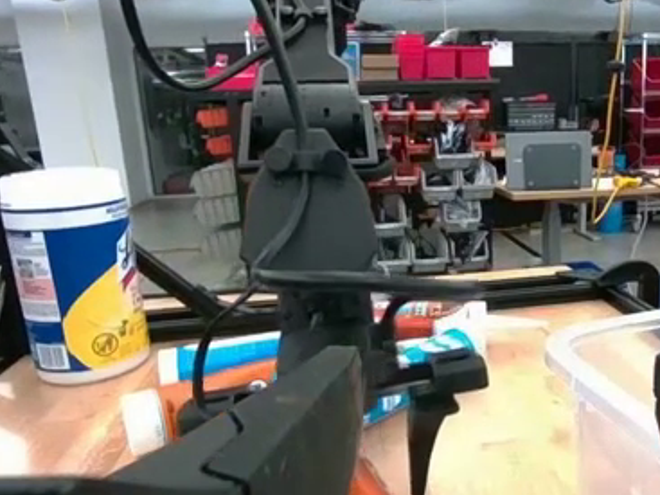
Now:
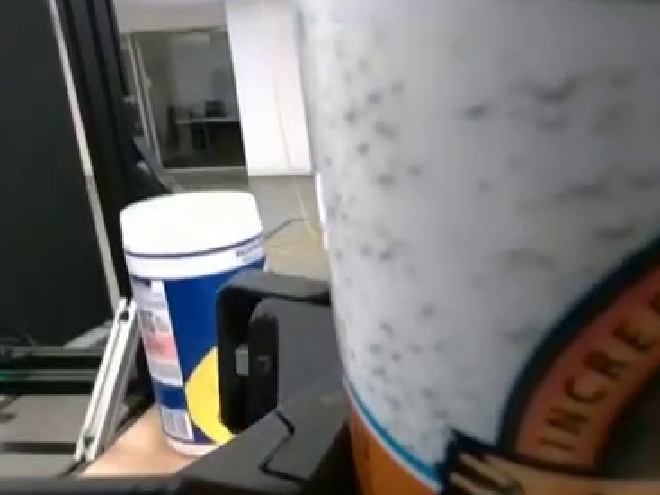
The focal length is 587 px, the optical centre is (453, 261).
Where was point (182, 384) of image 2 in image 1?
[60, 319]
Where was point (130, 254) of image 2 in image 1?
[10, 212]
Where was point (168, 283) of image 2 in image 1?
[47, 233]
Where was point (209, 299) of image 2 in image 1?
[84, 247]
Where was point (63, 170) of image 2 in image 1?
out of view
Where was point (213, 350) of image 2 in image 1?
[87, 289]
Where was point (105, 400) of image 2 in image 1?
out of view
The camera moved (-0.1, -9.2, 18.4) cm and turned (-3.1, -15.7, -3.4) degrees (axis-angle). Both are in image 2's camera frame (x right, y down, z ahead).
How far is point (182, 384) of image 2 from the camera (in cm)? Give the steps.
Match in image 1: (60, 319)
Lens distortion: small
Without the rotation = (60, 319) rotated by (3.1, 15.7, 3.4) degrees = (260, 266)
Parallax in y = 266 - 384 = -118 px
Pixels from centre = 266 - 261 = 5 px
Depth = (focal length × move down - pixels from centre × move ahead) / parallax = (587 × (-9.2) - 5 × 18.4) / (-118) = (-5400.4 - 92) / (-118) = -5492.4 / (-118) = 46.5 cm
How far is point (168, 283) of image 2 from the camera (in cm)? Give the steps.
Match in image 1: (47, 233)
Lens distortion: small
Without the rotation = (47, 233) rotated by (3.1, 15.7, 3.4) degrees = (253, 190)
Parallax in y = 190 - 283 = -93 px
Pixels from centre = 190 - 261 = -71 px
Depth = (focal length × move down - pixels from centre × move ahead) / parallax = (587 × (-9.2) - (-71) × 18.4) / (-93) = (-5400.4 - (-1306.4)) / (-93) = -4094 / (-93) = 44.0 cm
